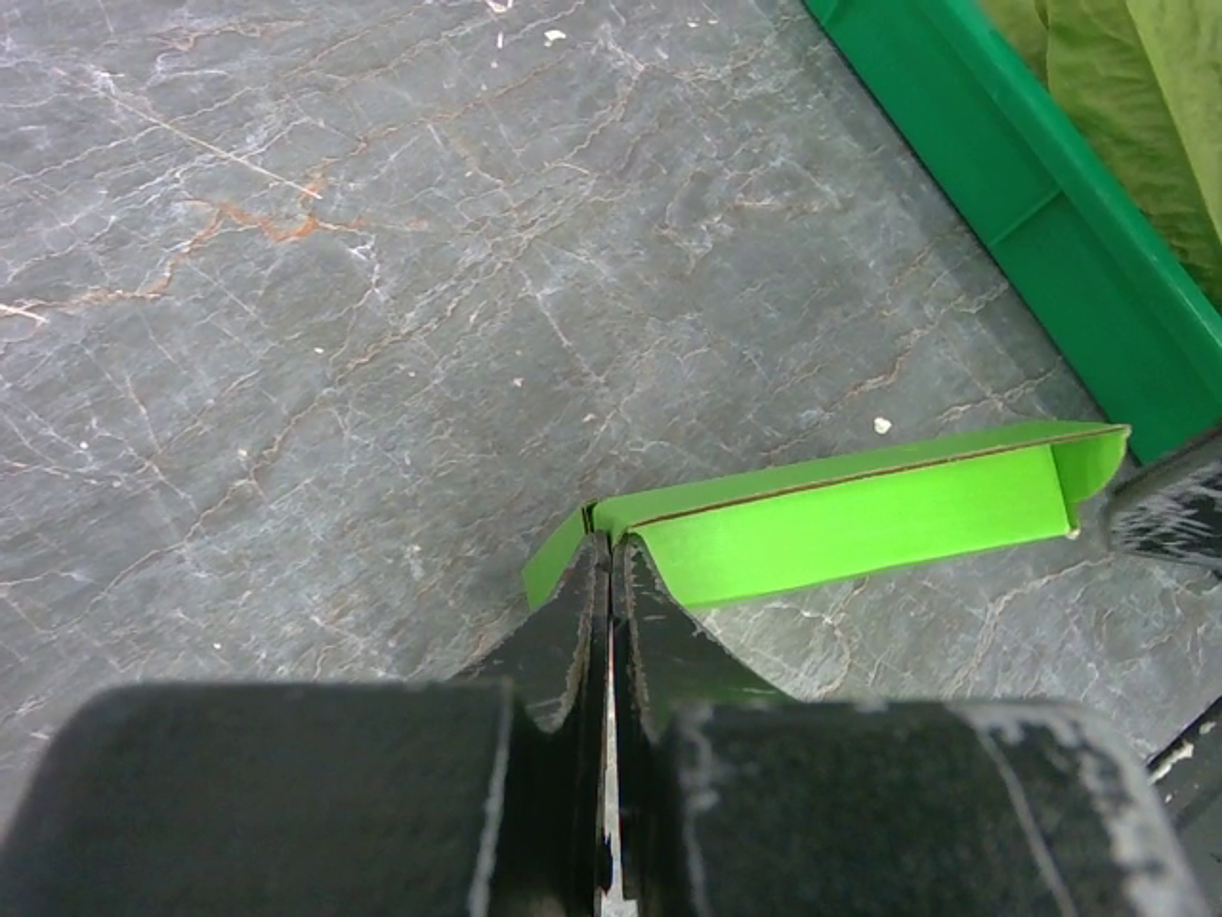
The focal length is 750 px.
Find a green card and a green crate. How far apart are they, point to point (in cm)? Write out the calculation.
Green card: at (791, 526), depth ≈ 16.2 cm
Green crate: at (1072, 239), depth ≈ 28.1 cm
Offset in the image plane ≈ 16.6 cm
Depth offset = 28.1 - 16.2 = 11.9 cm
Distance = √(offset in the image plane² + depth offset²) = √(16.6² + 11.9²) = 20.4 cm
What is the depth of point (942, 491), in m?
0.172
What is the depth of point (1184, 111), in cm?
24.4
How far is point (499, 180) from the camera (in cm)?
27.2
